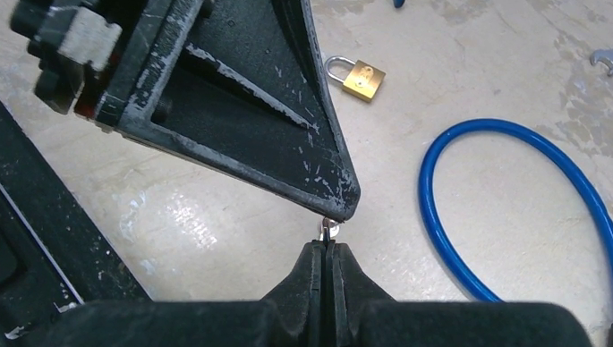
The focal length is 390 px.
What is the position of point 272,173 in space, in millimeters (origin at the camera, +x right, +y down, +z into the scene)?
(-10, 0, 118)

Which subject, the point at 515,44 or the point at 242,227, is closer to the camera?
the point at 242,227

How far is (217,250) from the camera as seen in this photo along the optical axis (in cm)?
29.8

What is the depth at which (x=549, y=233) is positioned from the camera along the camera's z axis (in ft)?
1.08

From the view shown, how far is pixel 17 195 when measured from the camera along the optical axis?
0.30 meters

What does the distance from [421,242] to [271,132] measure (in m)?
0.23

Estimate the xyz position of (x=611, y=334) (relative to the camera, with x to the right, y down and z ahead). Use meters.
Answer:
(0.240, 0.127, 0.286)

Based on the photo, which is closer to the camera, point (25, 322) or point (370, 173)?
point (25, 322)

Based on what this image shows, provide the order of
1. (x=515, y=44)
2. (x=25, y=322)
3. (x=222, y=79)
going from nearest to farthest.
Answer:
(x=222, y=79), (x=25, y=322), (x=515, y=44)

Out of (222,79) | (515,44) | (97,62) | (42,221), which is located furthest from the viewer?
(515,44)

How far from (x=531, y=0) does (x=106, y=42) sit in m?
0.54

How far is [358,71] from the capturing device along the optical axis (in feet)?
1.22

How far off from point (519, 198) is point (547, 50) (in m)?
0.21

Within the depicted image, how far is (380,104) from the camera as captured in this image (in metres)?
0.37

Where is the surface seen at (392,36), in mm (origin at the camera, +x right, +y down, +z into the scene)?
(93, -148, 413)

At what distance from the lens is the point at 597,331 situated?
0.29 metres

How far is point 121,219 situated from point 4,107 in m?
0.14

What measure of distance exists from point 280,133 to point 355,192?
3.6cm

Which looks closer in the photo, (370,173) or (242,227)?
(242,227)

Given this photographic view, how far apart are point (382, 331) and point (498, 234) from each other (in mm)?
332

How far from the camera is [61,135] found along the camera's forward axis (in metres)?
0.33

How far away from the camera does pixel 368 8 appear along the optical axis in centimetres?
42.7

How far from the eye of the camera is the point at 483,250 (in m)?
0.32
